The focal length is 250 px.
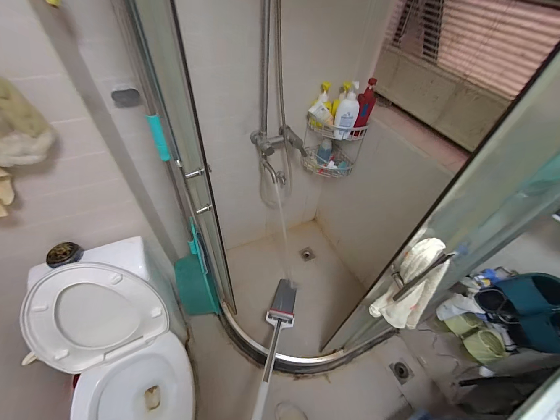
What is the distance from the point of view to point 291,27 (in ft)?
4.173

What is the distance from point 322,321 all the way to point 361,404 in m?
0.405

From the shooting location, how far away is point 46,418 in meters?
0.940

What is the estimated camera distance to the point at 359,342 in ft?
4.253

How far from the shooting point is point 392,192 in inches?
47.17

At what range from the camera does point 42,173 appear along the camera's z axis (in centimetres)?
67.3

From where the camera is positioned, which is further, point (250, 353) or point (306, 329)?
point (306, 329)

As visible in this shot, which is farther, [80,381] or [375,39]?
[375,39]

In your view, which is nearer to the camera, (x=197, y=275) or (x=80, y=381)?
(x=80, y=381)

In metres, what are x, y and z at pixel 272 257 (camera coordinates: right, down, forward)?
(-0.046, 0.295, 1.564)

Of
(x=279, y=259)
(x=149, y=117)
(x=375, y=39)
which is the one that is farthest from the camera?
(x=279, y=259)

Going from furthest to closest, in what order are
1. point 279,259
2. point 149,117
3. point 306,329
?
1. point 279,259
2. point 306,329
3. point 149,117

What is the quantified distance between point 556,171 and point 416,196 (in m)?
0.465

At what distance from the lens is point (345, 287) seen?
5.055ft

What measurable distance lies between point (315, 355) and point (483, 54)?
153.7 centimetres

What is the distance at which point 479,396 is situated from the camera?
92.3 cm

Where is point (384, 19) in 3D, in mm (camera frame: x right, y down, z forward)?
(440, -804, 1060)

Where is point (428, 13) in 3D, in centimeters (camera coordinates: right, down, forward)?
(67.8, -89.8, 114.3)

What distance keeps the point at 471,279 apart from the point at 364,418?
0.825 metres

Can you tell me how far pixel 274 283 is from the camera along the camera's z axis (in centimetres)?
154.8

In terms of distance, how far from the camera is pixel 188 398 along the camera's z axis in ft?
2.928

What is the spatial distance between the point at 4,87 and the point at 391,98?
1288 millimetres

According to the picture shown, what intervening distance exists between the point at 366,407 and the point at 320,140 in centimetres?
132.6
